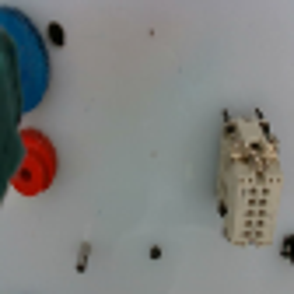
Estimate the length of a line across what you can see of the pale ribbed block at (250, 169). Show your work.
Physical span ~ 12.8 cm
Opposite edges: (250, 120), (250, 243)
Span in pixels = 243 - 120 = 123 px
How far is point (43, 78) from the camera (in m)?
0.310
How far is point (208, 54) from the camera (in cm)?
28.4
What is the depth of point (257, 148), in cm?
25.7
